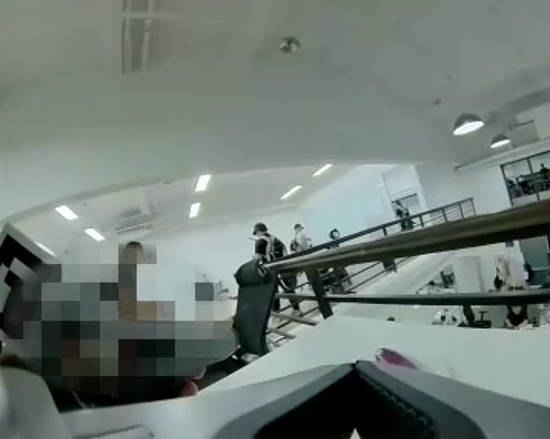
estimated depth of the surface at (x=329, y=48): 298.7 centimeters
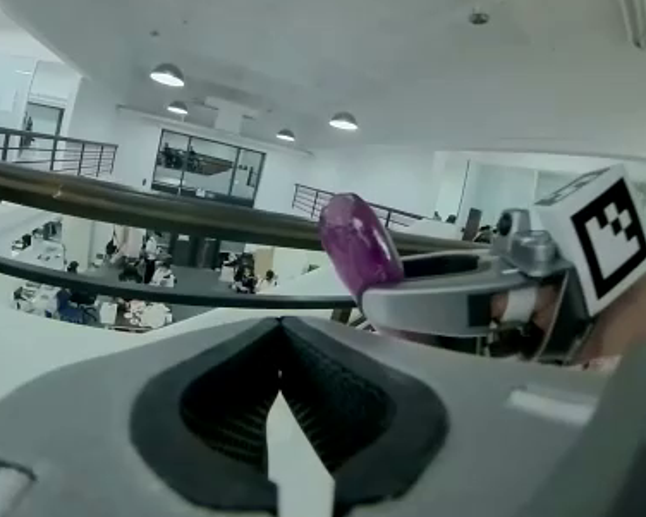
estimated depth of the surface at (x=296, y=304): 73.5 centimeters
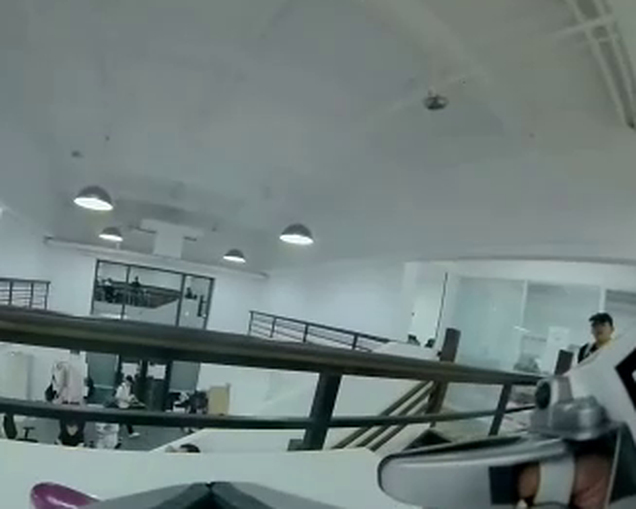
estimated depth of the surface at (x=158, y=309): 662.8 centimeters
